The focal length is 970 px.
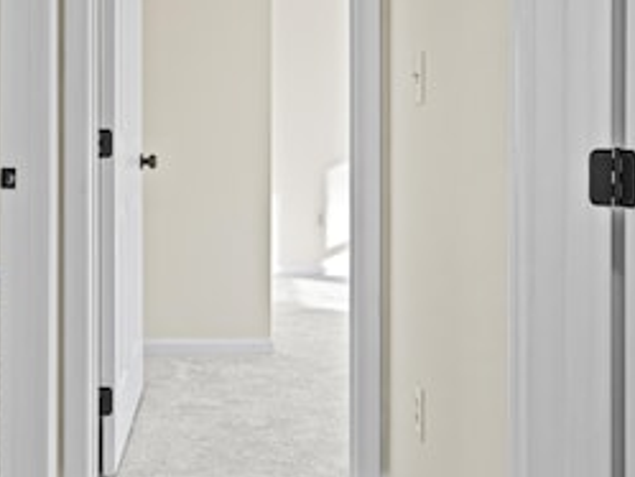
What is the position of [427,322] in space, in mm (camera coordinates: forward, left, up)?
(2386, -261, -196)

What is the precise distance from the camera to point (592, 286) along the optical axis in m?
1.55

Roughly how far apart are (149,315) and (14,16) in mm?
2261

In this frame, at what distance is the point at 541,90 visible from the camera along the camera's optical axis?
1541 mm

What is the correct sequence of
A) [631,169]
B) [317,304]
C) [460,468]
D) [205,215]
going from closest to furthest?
[631,169], [460,468], [205,215], [317,304]

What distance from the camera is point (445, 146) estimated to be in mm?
2145

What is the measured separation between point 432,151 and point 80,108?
42.0 inches

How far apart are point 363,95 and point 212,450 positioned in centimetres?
134

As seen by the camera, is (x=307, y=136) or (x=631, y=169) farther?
(x=307, y=136)

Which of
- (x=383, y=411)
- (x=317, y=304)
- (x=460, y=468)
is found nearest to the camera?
(x=460, y=468)

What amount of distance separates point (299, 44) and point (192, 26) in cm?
242

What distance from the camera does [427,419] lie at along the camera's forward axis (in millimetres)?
2419

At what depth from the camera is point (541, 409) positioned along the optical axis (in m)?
1.60

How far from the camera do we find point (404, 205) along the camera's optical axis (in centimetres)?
265

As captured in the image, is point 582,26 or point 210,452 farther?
point 210,452

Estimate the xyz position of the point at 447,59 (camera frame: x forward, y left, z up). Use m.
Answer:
(2.10, -0.28, 0.39)

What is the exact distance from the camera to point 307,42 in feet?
22.4

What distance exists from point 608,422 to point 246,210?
318 cm

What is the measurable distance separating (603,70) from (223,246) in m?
3.27

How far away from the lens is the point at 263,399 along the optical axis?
13.0 feet

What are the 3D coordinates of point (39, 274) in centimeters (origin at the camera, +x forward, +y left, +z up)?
(264, 76, -9)

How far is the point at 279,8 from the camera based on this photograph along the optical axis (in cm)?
677

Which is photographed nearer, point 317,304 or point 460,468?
point 460,468
